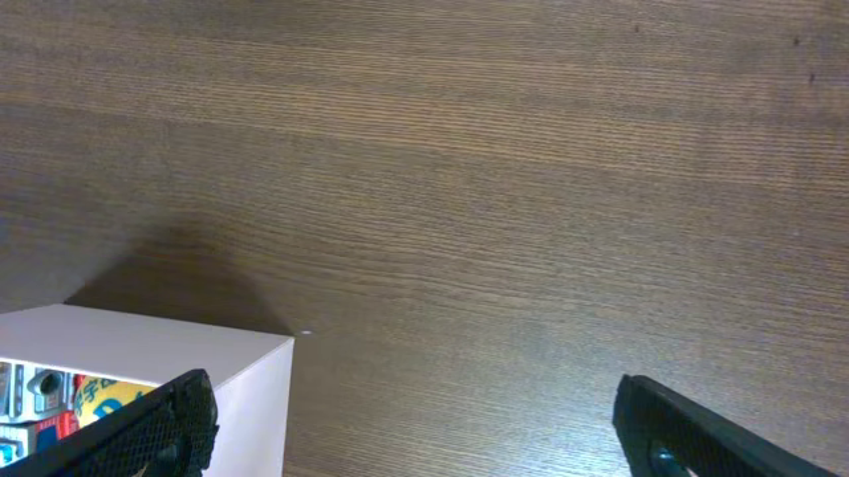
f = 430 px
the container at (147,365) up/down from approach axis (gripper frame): down 8.5 cm
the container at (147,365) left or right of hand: left
